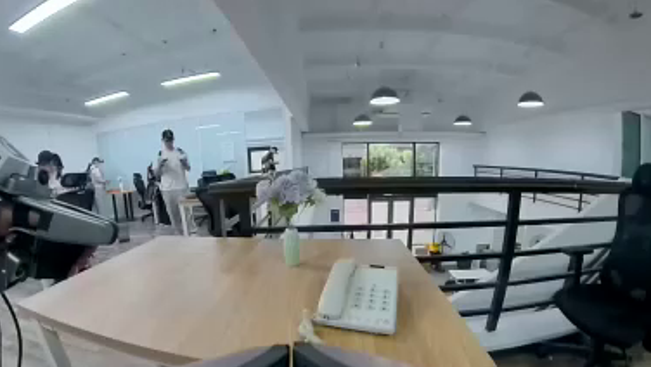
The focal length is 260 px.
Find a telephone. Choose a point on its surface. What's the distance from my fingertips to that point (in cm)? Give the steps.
Where the fingertips would meet: pixel (273, 336), depth ≈ 10.7 cm
Telephone: pixel (360, 295), depth ≈ 55.6 cm
Ahead = object depth - fingertip depth = 55.6 - 10.7 = 44.9 cm
Right of the fingertips ≈ 16.6 cm
Down from the fingertips ≈ 12.9 cm
Total distance = √(ahead² + right² + down²) = √(44.9² + 16.6² + 12.9²) = 49.6 cm
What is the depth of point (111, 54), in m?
3.584
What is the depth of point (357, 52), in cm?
439.4
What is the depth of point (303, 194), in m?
0.758
